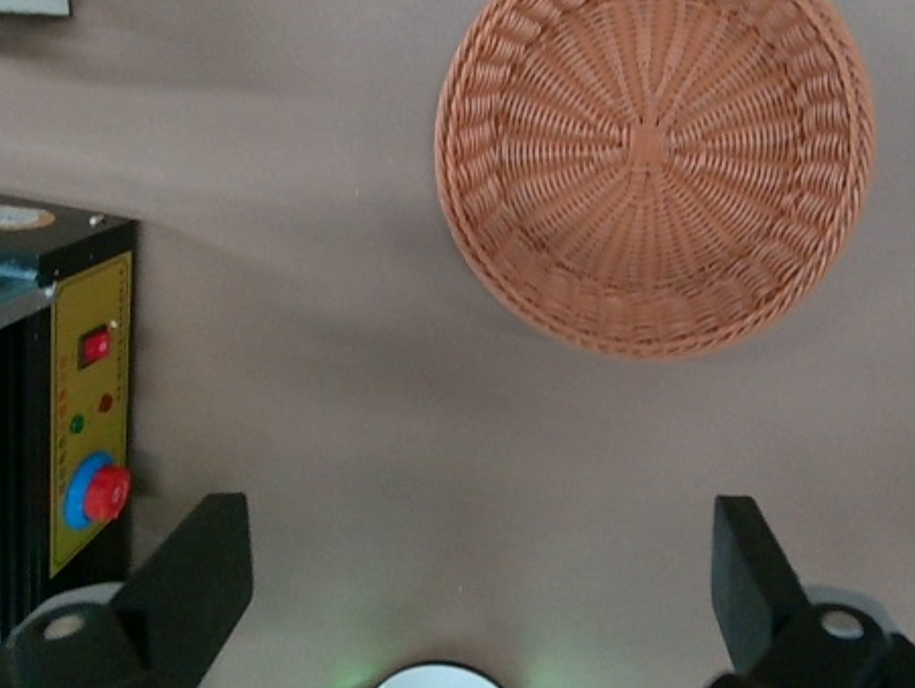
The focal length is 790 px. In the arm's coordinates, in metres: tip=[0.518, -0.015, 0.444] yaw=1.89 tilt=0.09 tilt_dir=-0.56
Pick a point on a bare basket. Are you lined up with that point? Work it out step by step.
Bare basket: at (655, 137)
Spot straight below the gripper: (565, 197)
Offset right in the picture ≈ 0.065 m
Offset up in the picture ≈ 0.044 m
Picture right, in the arm's axes = (cos(yaw), sin(yaw)) = (cos(1.89), sin(1.89)) = (-0.314, 0.949)
Picture up, in the arm's axes = (-sin(yaw), cos(yaw)) = (-0.949, -0.314)
Move = offset right * picture right + offset up * picture up = 0.065 * (-0.314, 0.949) + 0.044 * (-0.949, -0.314) = (-0.062, 0.048) m
Target = tip + move = (0.518, -0.015) + (-0.062, 0.048) = (0.456, 0.033) m
Length of the move = sqrt((-0.062)^2 + 0.048^2) = 0.078 m
Lined up (within 0.02 m)? 0.078 >= 0.02, so no
